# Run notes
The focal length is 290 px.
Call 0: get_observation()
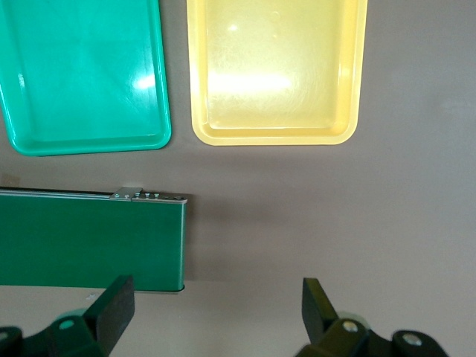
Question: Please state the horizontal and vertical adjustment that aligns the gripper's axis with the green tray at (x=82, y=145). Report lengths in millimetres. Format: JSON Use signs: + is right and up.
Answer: {"right_mm": -239, "up_mm": 80}

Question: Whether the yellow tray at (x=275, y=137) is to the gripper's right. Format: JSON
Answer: {"value": true}

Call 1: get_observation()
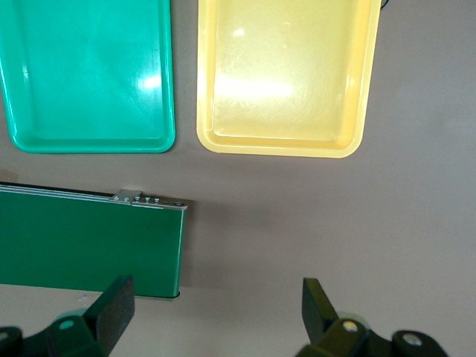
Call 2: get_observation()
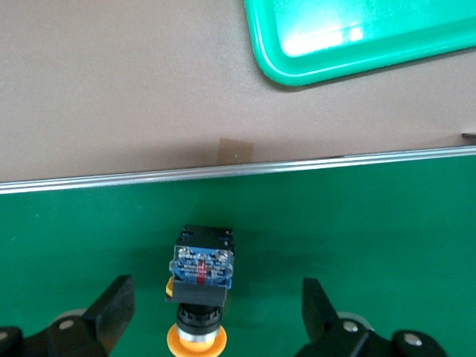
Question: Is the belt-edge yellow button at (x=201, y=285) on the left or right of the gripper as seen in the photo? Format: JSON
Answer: {"value": "left"}

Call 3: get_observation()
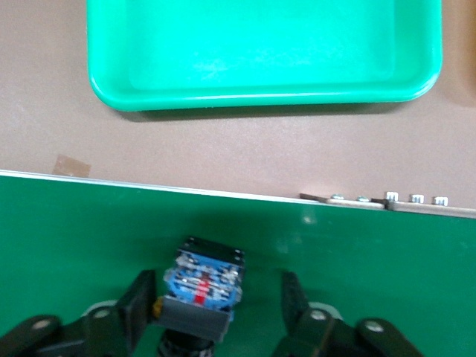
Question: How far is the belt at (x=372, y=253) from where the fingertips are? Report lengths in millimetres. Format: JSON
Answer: {"value_mm": 86}

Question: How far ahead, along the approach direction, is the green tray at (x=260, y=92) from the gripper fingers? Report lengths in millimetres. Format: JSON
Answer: {"value_mm": 56}

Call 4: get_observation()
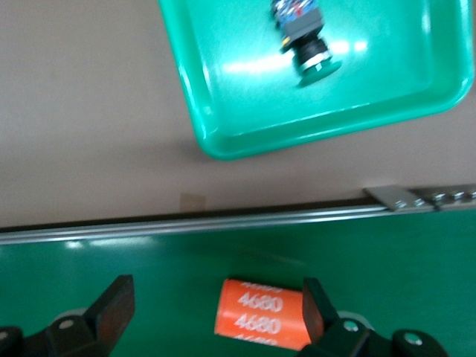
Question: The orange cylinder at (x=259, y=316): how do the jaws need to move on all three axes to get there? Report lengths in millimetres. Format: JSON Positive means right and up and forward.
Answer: {"right_mm": 28, "up_mm": -64, "forward_mm": 71}

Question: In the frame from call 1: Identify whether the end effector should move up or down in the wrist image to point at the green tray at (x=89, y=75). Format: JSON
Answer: {"value": "up"}

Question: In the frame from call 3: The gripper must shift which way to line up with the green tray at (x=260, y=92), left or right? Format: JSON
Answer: {"value": "right"}

